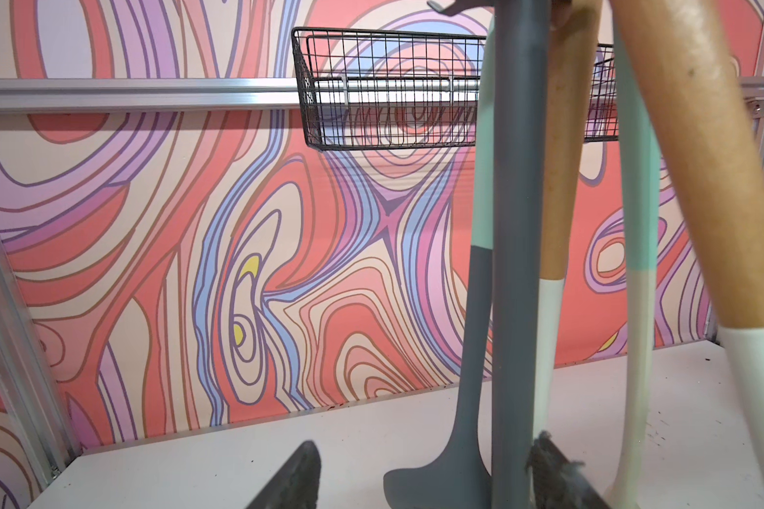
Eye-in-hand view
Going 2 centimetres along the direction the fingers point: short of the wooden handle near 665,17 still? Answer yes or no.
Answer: yes
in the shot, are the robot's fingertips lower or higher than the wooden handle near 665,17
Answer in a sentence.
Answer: In the shot, the robot's fingertips appear lower than the wooden handle near 665,17.
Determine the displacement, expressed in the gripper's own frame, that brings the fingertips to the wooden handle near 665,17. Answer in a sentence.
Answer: It's 5.8 centimetres to the right, 10.4 centimetres up and 3.5 centimetres forward in the gripper's frame.
